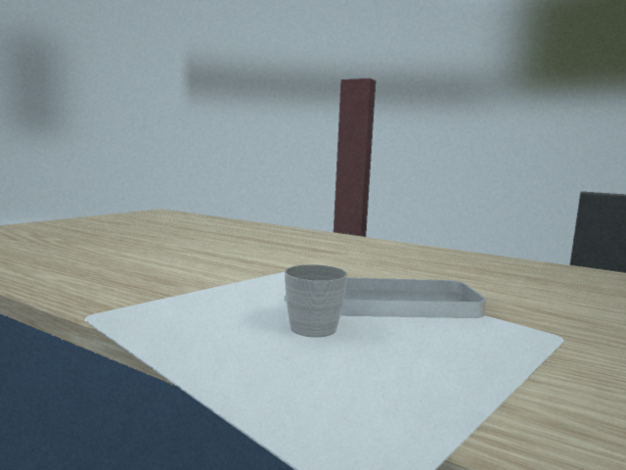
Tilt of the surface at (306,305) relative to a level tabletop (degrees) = 83
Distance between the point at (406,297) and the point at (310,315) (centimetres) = 19
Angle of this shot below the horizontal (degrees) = 10
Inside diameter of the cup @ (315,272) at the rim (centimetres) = 6
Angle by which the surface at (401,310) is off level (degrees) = 90
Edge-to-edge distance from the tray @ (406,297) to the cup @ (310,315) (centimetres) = 2
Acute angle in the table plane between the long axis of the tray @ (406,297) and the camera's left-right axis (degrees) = 3
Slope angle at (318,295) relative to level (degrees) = 85
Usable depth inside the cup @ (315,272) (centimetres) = 6
